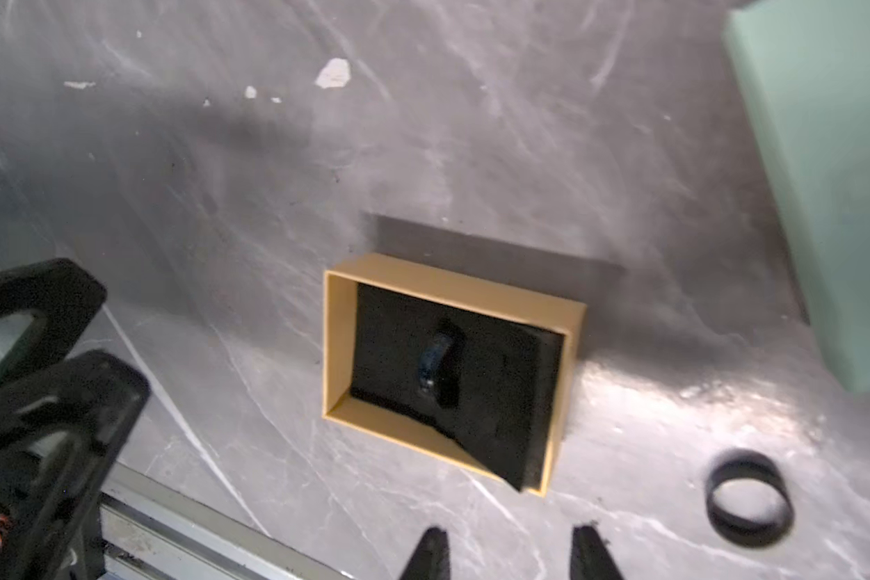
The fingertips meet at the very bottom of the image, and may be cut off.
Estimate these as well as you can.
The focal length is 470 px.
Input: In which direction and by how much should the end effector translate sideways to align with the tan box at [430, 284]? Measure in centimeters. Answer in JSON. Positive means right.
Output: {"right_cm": -2.0}
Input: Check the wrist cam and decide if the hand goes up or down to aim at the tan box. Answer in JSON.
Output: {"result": "up"}
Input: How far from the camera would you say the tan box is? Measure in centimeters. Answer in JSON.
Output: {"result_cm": 14.4}
